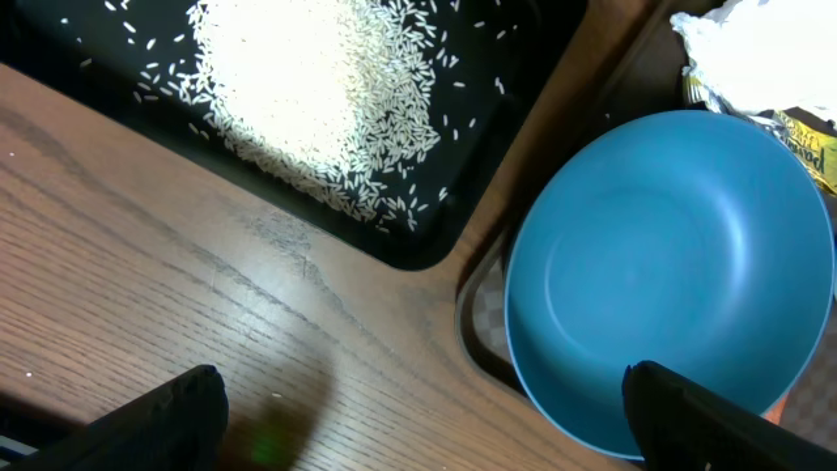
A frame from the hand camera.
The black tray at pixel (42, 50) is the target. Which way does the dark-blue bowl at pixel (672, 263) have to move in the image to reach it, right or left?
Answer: Left.
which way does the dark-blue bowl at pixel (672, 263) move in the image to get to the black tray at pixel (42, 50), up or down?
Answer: Up.
